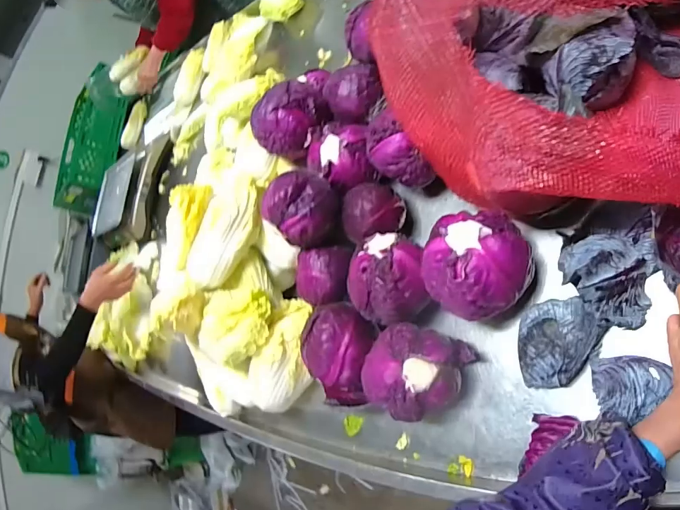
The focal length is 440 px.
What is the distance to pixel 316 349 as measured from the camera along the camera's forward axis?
21.04 inches

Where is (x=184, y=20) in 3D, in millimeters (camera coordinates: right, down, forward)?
(-537, -724, 1192)

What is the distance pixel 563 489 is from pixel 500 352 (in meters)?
0.227

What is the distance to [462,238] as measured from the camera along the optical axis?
0.425 metres

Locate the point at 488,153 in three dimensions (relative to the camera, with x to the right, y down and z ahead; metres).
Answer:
(0.143, -0.100, 0.401)

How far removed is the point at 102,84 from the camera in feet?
5.340

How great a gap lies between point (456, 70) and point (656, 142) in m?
0.210

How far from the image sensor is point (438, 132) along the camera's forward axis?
0.464 meters

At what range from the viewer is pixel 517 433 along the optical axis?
1.443 feet

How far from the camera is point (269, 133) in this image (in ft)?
2.035

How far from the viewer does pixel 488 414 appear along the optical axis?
1.542 feet

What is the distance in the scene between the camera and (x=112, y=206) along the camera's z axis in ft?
4.071

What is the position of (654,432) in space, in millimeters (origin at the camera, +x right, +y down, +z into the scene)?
(238, 146, 256)

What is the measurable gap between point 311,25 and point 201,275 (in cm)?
65.0

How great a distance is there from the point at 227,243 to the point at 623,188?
516 mm

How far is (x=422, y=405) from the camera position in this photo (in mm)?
452
